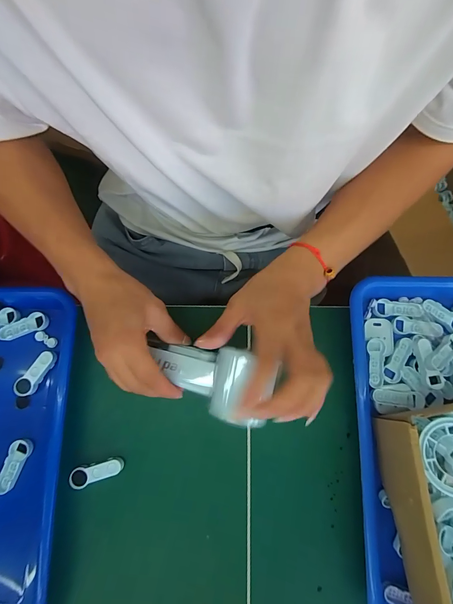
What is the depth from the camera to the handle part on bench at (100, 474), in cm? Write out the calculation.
Edge pixels: (68, 482), (124, 460)
True span across the line of sight ≈ 5.9 cm
Span in the image = √((124 - 68)² + (482 - 460)²) = 60 px
Focal length ≈ 310 px
Distance from the camera = focal length · true span / span in the image = 310 · 5.9 / 60 = 30.5 cm
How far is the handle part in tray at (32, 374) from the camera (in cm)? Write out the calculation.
Edge pixels: (55, 354), (16, 396)
True span across the line of sight ≈ 5.9 cm
Span in the image = √((55 - 16)² + (396 - 354)²) = 57 px
Distance from the camera = focal length · true span / span in the image = 310 · 5.9 / 57 = 32.1 cm
